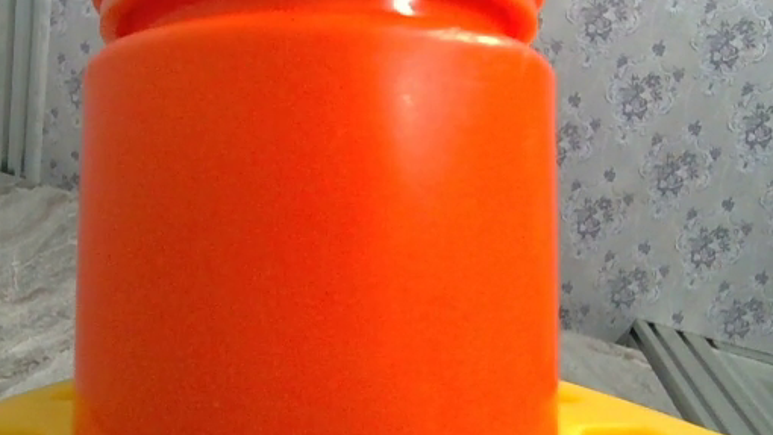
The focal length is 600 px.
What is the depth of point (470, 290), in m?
0.049
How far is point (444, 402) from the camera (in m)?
0.048
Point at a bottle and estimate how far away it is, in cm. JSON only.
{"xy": [317, 206], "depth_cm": 4.6}
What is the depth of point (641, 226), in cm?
60.6
